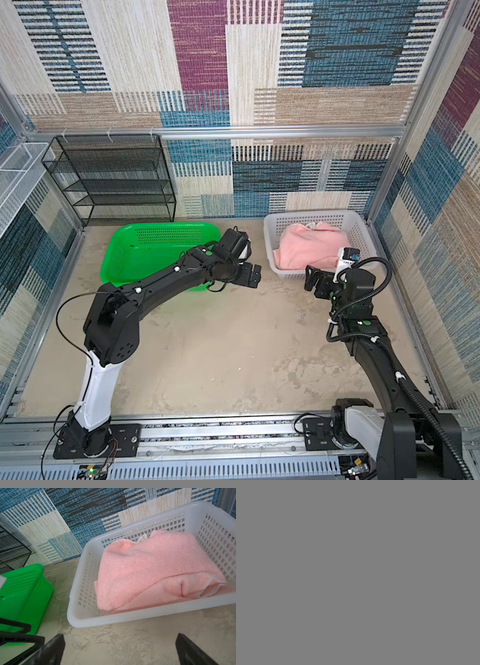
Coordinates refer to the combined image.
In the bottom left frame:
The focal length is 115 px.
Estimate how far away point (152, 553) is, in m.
0.229
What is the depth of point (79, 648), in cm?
28.7
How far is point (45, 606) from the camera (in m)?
0.397
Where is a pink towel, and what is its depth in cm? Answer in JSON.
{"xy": [153, 571], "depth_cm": 21.7}
